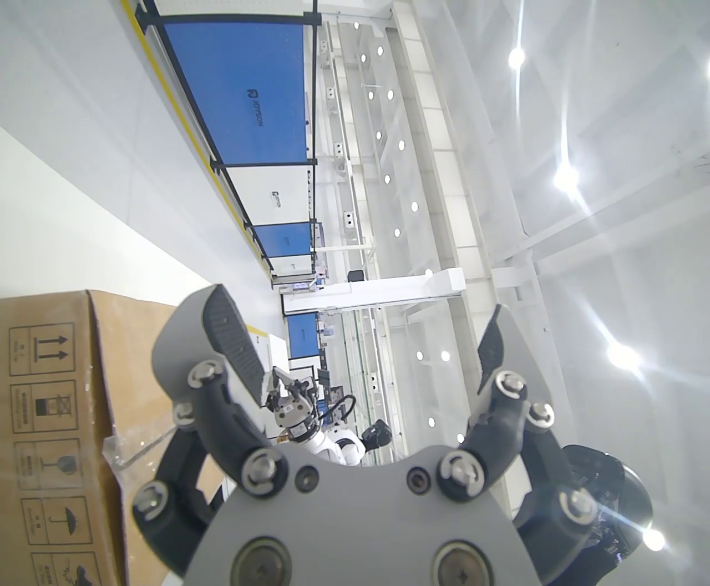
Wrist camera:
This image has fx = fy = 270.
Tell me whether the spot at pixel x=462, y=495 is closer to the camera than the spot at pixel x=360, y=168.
yes
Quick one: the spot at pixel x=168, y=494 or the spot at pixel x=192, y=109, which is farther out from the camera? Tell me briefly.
I'd go with the spot at pixel x=192, y=109.
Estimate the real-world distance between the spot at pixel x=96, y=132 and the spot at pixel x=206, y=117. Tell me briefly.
My estimate is 4.4 feet.
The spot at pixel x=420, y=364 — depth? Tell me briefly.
The spot at pixel x=420, y=364 sits about 23.1 feet away.
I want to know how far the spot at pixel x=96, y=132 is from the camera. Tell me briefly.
Roughly 3.9 feet from the viewpoint.
